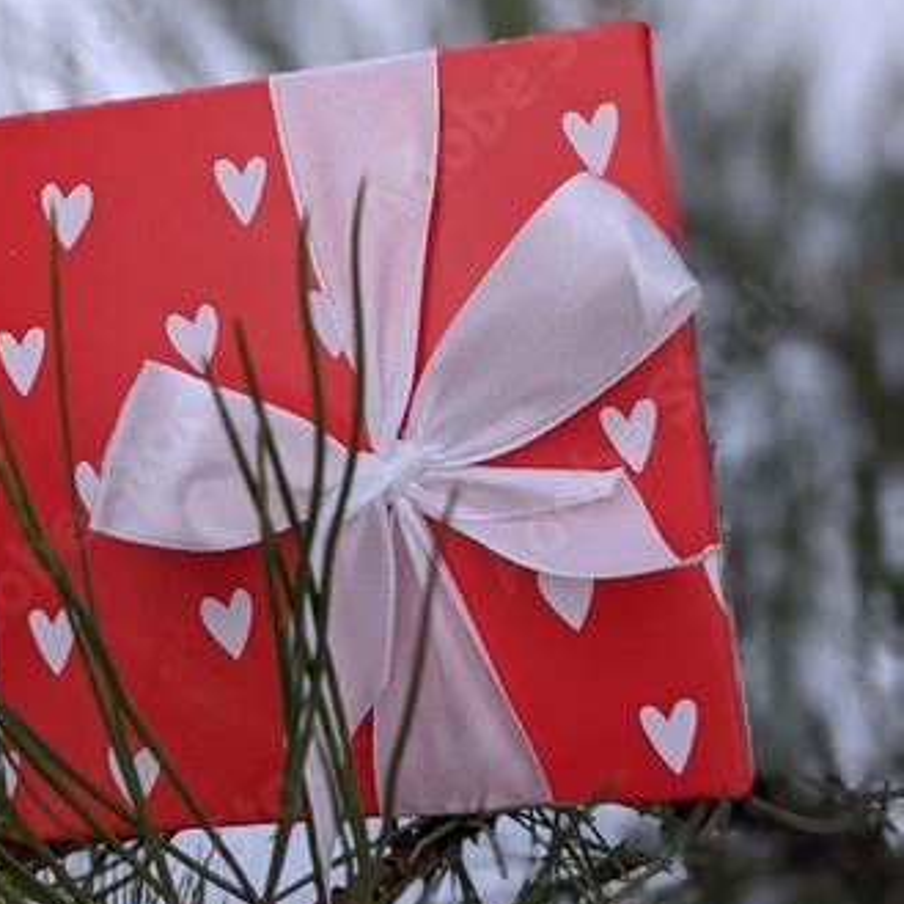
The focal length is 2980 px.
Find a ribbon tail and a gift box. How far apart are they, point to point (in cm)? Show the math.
Ribbon tail: pixel (353, 655), depth ≈ 47.4 cm
Gift box: pixel (449, 427), depth ≈ 48.2 cm
Offset across the image ≈ 3.9 cm
Depth offset = 48.2 − 47.4 = 0.8 cm
Straight-line distance = √(offset across the image² + depth offset²) = √(3.9² + 0.8²) = 4.0 cm
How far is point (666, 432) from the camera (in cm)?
47.8
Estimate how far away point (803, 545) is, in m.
0.555
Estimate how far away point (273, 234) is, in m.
0.491
